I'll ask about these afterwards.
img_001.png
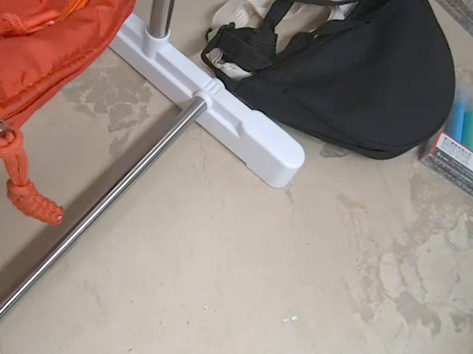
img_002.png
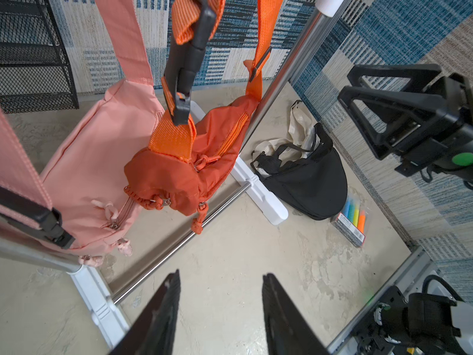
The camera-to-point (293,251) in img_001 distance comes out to forty-four centimetres.
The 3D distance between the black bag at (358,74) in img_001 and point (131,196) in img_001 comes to thirty centimetres.
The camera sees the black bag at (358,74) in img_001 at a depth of fifty-two centimetres.
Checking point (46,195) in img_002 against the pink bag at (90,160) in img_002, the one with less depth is point (46,195) in img_002.
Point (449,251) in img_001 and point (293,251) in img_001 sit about eighteen centimetres from each other.
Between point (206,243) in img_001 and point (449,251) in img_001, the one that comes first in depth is point (206,243) in img_001.
